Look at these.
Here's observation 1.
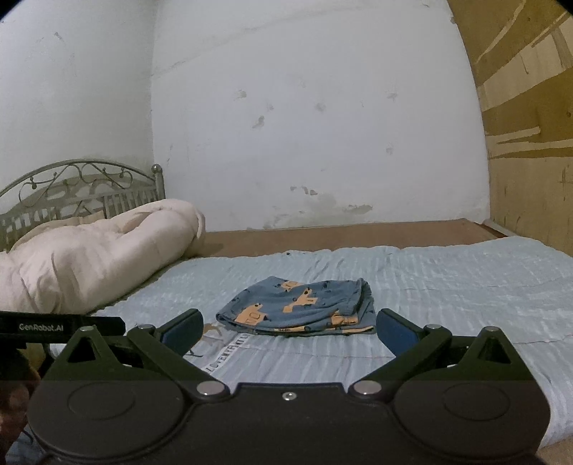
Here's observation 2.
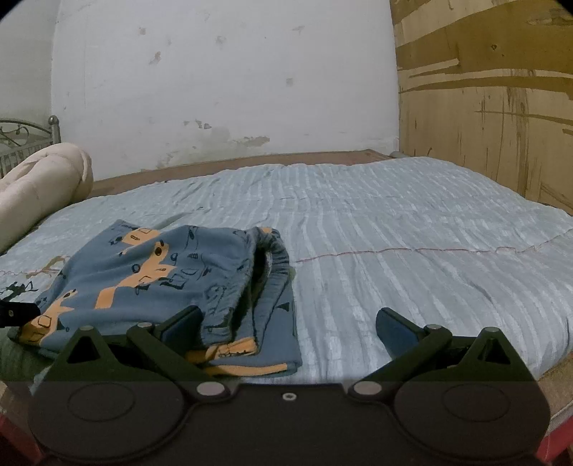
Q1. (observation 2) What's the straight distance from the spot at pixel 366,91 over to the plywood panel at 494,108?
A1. Around 0.78 meters.

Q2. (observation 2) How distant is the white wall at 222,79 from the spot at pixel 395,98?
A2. Around 0.92 meters.

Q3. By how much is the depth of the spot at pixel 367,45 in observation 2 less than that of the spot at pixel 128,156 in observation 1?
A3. 0.55 meters.

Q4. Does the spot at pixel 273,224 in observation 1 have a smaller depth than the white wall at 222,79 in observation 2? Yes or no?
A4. No.

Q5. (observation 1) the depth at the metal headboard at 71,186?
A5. Around 1.21 meters.

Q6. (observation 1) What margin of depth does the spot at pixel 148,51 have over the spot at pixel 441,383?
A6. Around 1.54 meters.

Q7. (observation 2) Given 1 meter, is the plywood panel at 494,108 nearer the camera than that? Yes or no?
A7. Yes.

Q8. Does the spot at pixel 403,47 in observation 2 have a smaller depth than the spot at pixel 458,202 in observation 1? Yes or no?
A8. Yes.

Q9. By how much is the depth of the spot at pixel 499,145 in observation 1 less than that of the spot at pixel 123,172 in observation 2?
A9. 0.43 meters.

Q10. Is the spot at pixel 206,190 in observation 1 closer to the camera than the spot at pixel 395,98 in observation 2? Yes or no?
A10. No.

